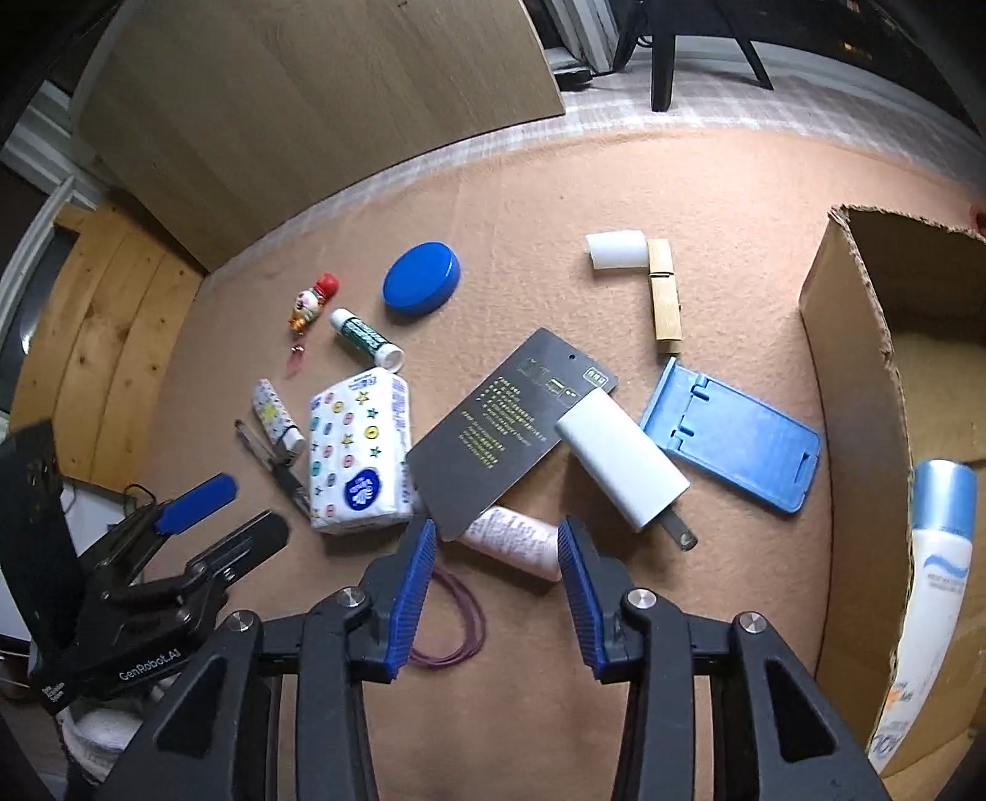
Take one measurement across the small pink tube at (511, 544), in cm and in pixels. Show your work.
Real span ≈ 2.1 cm
Endpoints: (505, 564), (523, 514)
Span in the image = √((523 − 505)² + (564 − 514)²) = 53 px
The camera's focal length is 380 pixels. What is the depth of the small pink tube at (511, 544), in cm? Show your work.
Distance = focal length × real span ÷ span in the image = 380 × 2.1 ÷ 53 = 15.1 cm
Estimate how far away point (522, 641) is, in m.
0.14
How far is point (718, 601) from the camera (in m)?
0.12
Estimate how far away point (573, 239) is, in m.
0.19
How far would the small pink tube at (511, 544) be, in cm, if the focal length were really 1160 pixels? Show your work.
Distance = focal length × real span ÷ span in the image = 1160 × 2.1 ÷ 53 = 46.0 cm
